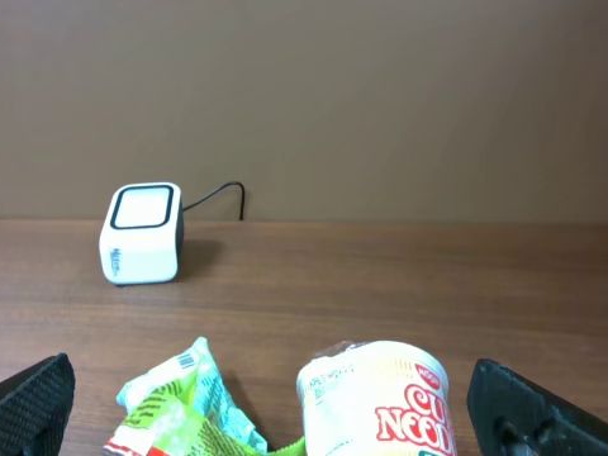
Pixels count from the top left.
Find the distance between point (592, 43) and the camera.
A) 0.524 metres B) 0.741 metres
A) 0.524 metres
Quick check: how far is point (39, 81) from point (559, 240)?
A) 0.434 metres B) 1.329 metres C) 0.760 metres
C) 0.760 metres
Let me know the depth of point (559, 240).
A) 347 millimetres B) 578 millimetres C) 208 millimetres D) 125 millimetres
B) 578 millimetres
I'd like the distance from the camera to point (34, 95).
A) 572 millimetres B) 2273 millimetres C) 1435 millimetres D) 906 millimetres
A) 572 millimetres
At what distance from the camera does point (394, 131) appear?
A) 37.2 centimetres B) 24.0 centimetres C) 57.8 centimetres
C) 57.8 centimetres
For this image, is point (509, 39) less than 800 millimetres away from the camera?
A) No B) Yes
B) Yes
